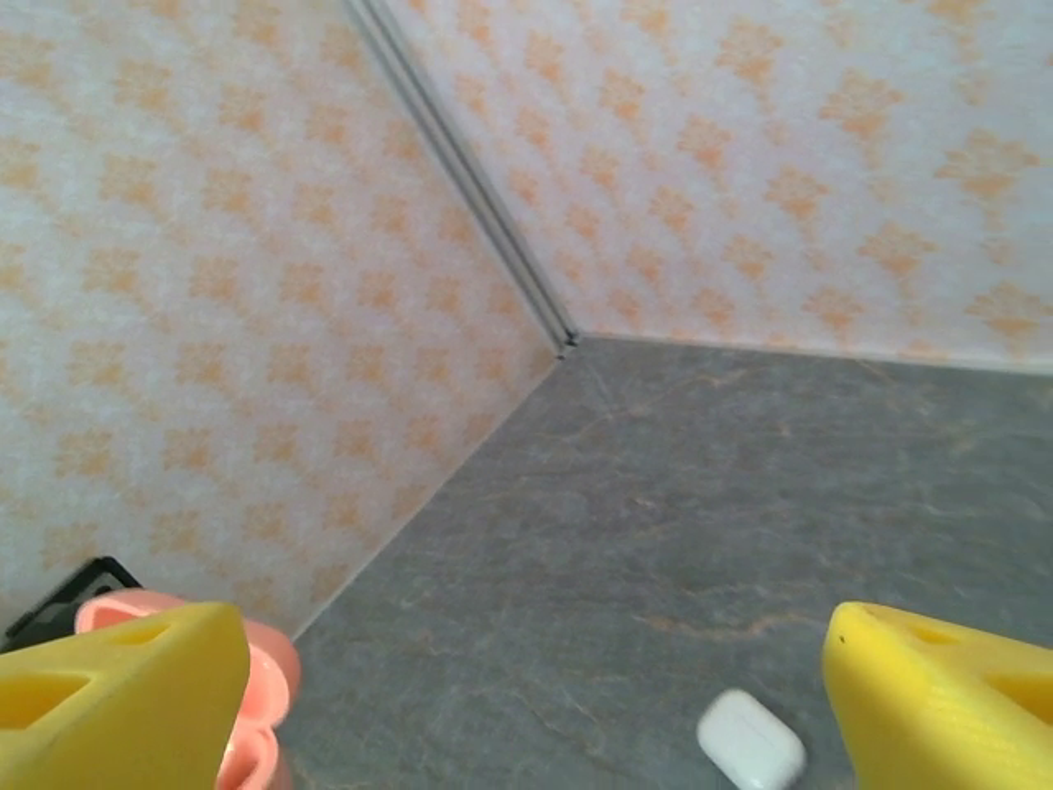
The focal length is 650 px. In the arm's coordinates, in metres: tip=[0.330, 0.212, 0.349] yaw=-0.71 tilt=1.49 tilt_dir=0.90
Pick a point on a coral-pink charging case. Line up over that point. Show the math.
Coral-pink charging case: at (254, 766)
Going straight down, the gripper lands: below the picture
Gap right in the picture ≈ -0.091 m
Gap up in the picture ≈ 0.018 m
Picture right, in the arm's axes = (cos(yaw), sin(yaw)) = (cos(-0.71), sin(-0.71)) = (0.758, -0.652)
Picture up, in the arm's axes = (-sin(yaw), cos(yaw)) = (0.652, 0.758)
Move = gap right * picture right + gap up * picture up = -0.091 * (0.758, -0.652) + 0.018 * (0.652, 0.758) = (-0.057, 0.073) m
Goal = tip + move = (0.330, 0.212) + (-0.057, 0.073) = (0.273, 0.285) m
Distance to move = sqrt((-0.057)^2 + 0.073^2) = 0.093 m
Lined up already (within 0.02 m)? 0.093 >= 0.02, so no
